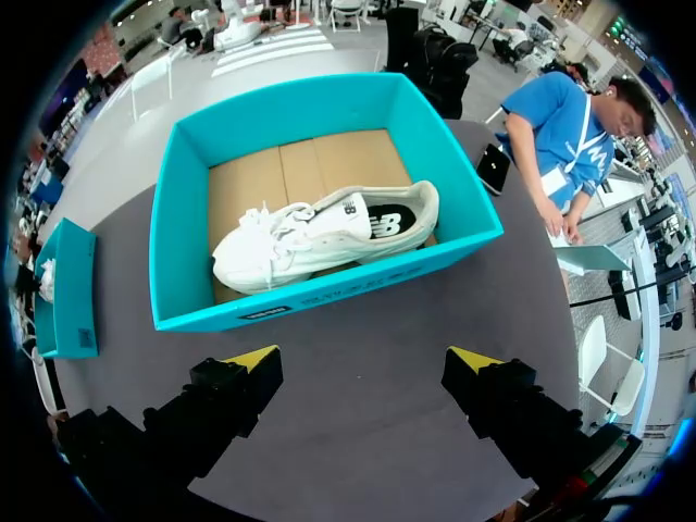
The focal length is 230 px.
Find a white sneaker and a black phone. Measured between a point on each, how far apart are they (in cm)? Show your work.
White sneaker: at (359, 223), depth ≈ 22.4 cm
Black phone: at (494, 163), depth ≈ 41.4 cm
Offset across the image ≈ 35.0 cm
Depth offset = 41.4 − 22.4 = 19.0 cm
Total distance = √(offset across the image² + depth offset²) = √(35.0² + 19.0²) = 39.8 cm
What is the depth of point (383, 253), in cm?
25.0
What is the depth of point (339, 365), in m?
0.29
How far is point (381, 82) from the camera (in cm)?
27.8
